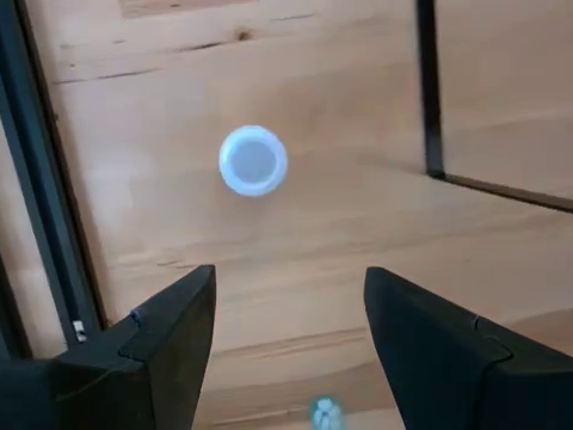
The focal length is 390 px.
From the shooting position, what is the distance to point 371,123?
23.8 cm

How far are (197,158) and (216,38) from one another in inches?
2.70

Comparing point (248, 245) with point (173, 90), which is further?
point (248, 245)

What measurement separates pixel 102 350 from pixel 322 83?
0.670 feet

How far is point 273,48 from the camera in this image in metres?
0.222

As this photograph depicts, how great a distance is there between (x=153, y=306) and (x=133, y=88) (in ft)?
0.588

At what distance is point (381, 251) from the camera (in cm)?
25.8

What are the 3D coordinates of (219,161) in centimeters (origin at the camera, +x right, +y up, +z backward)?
(-4.1, 3.2, -23.4)

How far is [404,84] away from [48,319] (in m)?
0.266

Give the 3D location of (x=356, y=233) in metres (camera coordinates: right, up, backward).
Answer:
(0.045, -0.012, -0.253)

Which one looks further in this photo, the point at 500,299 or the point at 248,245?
the point at 500,299

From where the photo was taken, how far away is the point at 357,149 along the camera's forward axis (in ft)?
0.791

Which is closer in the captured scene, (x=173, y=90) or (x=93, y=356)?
(x=93, y=356)

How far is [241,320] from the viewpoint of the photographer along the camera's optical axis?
259 millimetres

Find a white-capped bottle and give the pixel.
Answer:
[253,160]

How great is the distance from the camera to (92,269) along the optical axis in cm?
23.7

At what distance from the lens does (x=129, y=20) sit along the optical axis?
0.209 meters

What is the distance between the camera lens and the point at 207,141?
9.05 inches
